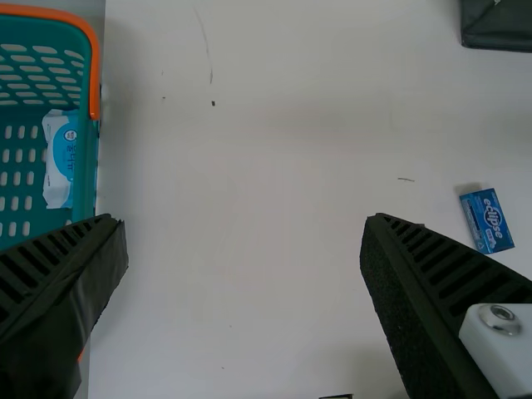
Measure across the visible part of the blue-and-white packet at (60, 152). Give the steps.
Physical size: about 14.3 cm
Edge pixels: (60, 110), (60, 208)
Apparent size = 208 - 110 = 98 px
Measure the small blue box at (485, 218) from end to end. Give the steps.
Physical size: about 7.4 cm
Edge pixels: (476, 192), (497, 251)
Apparent size = sqrt((497 - 476)^2 + (251 - 192)^2) = 63 px
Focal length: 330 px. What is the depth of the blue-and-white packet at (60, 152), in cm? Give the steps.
Depth = focal length * physical size / apparent size = 330 * 14.3 / 98 = 48.2 cm
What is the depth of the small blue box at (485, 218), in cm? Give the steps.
Depth = focal length * physical size / apparent size = 330 * 7.4 / 63 = 38.8 cm
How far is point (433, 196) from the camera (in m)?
0.409
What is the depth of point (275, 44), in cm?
41.9
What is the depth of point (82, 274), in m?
0.083
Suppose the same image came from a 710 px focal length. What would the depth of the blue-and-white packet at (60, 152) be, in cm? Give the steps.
Depth = focal length * physical size / apparent size = 710 * 14.3 / 98 = 103.6 cm
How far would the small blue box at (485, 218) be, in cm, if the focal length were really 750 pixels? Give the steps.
Depth = focal length * physical size / apparent size = 750 * 7.4 / 63 = 88.1 cm
